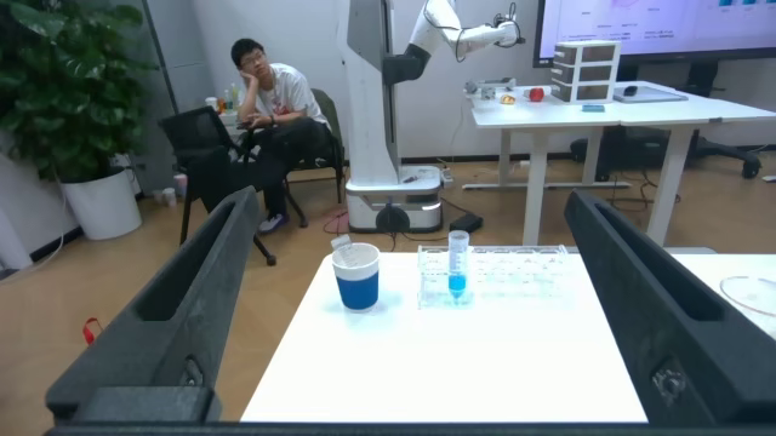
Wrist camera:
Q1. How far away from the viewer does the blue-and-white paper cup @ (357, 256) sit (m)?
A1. About 0.628 metres.

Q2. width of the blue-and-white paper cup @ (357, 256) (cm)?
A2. Roughly 6.3 centimetres.

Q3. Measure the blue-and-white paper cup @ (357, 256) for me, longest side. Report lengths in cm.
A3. 10.4 centimetres end to end.

